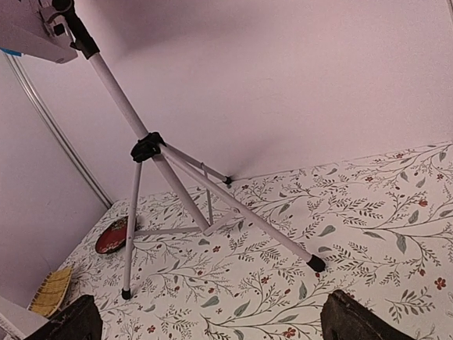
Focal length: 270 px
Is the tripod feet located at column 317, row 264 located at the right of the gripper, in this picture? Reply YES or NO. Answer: YES
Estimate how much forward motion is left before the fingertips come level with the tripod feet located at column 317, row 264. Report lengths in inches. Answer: approx. 7.7 inches
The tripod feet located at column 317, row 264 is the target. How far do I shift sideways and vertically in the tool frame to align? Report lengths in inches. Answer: 6.2 inches to the right, 6.9 inches down
